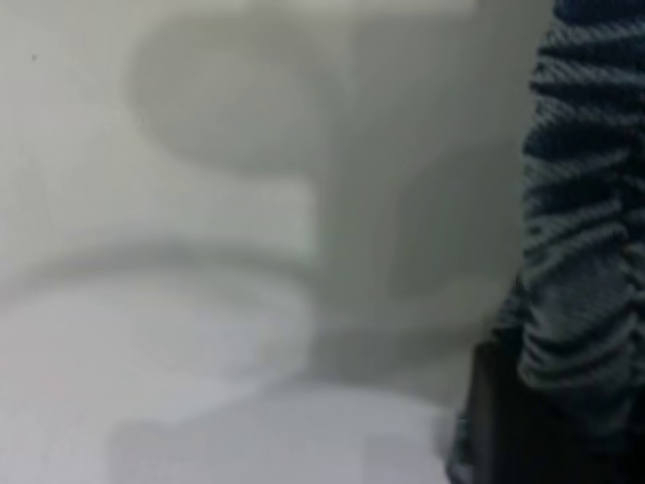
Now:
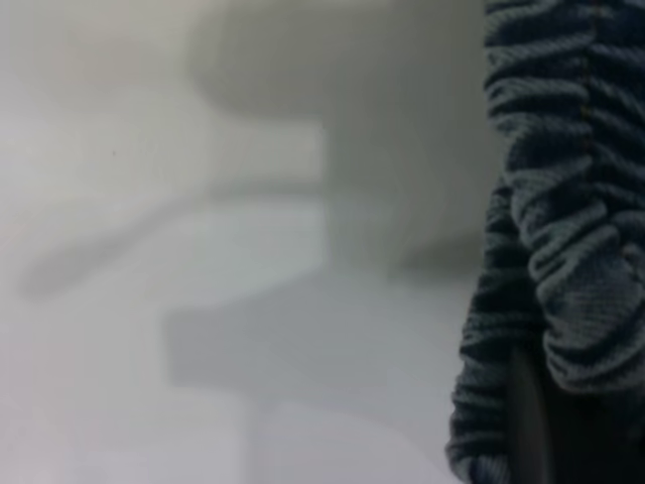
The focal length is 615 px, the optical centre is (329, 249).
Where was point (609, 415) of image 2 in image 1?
on the gripper
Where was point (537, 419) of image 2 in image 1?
on the gripper
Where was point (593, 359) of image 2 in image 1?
on the gripper
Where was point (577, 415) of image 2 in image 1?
on the gripper
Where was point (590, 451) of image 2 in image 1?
on the gripper
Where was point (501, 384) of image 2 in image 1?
on the gripper
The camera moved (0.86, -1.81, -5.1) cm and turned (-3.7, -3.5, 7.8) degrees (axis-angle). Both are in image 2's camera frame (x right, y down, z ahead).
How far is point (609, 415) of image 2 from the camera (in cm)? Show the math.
In image 1: it moves with the camera, so can't triangulate
Depth ≈ 10.0 cm
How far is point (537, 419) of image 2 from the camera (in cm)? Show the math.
In image 1: it moves with the camera, so can't triangulate
Depth ≈ 9.9 cm
